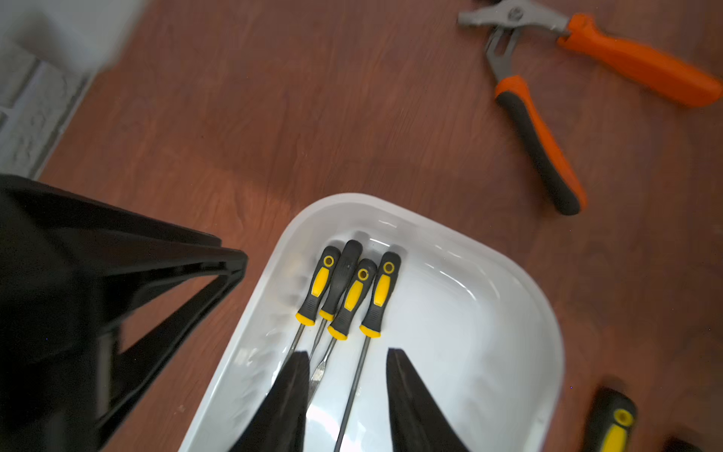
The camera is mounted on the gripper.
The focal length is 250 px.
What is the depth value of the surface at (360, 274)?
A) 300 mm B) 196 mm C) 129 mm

B

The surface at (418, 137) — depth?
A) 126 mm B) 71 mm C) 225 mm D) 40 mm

C

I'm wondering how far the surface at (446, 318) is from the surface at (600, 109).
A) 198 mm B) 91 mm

A

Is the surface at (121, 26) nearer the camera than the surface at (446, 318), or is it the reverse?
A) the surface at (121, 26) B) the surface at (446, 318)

B

